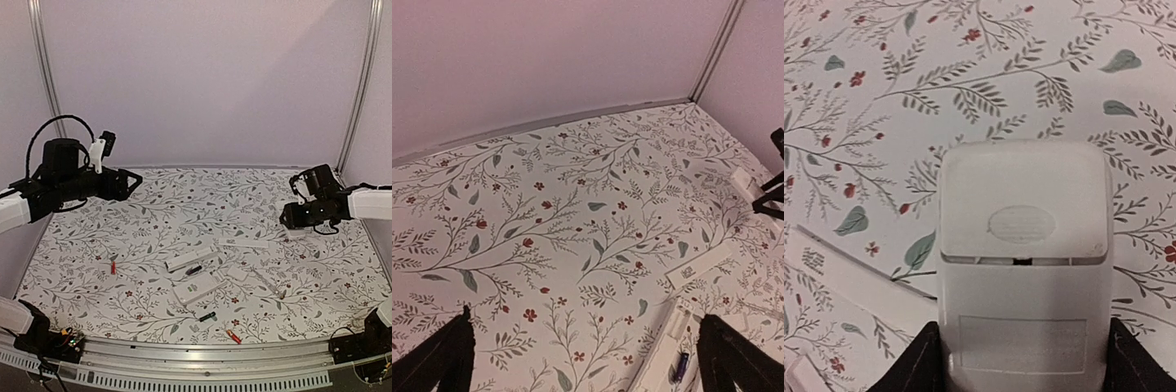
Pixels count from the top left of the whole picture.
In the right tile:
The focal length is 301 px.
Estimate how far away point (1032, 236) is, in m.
0.08
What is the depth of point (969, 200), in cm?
8.6
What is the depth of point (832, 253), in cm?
18.6
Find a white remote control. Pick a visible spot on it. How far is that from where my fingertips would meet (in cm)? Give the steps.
Where the fingertips would meet: pixel (1024, 335), depth ~ 9.3 cm
White remote control: pixel (1023, 255), depth ~ 8.2 cm
Ahead = object depth - fingertip depth = 8.2 - 9.3 = -1.1 cm
Right of the fingertips ~ 0.0 cm
Down from the fingertips ~ -3.2 cm
Total distance = sqrt(ahead**2 + right**2 + down**2) = sqrt((-1.1)**2 + 0.0**2 + (-3.2)**2) = 3.4 cm
